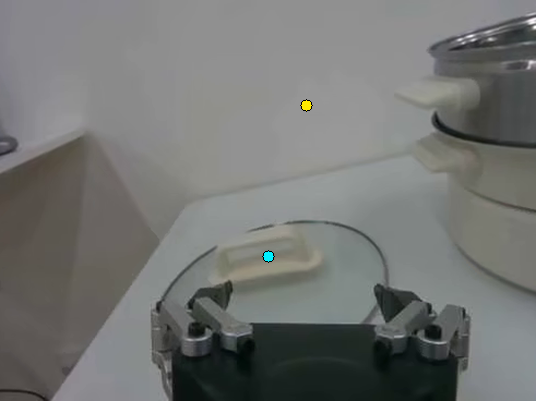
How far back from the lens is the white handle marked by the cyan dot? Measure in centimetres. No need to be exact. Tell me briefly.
It's roughly 43cm from the lens.

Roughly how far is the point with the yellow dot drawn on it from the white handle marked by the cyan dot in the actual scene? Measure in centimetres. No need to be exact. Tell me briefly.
Estimated: 35cm.

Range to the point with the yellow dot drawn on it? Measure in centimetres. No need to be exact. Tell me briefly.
67cm from the camera.

